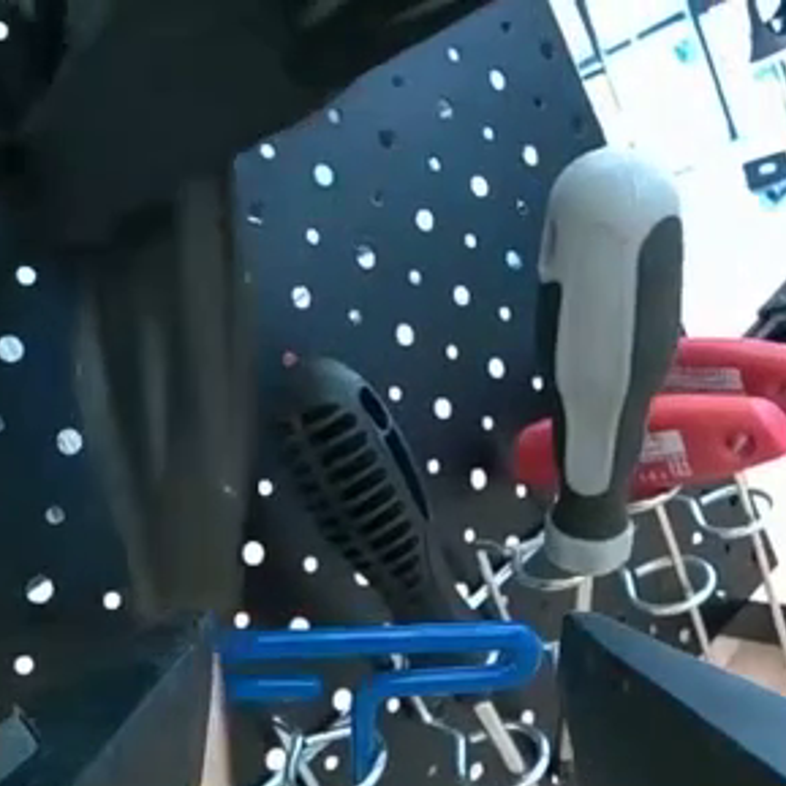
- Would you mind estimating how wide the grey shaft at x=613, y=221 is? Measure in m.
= 0.027
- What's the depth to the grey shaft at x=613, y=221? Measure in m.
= 0.173
